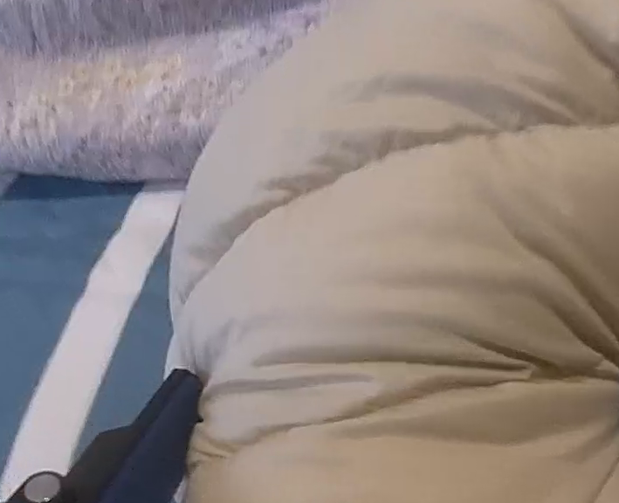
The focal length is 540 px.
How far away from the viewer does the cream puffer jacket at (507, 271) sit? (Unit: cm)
7.9 centimeters
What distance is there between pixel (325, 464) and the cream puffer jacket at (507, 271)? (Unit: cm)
4.1 centimeters
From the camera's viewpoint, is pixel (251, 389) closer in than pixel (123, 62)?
Yes
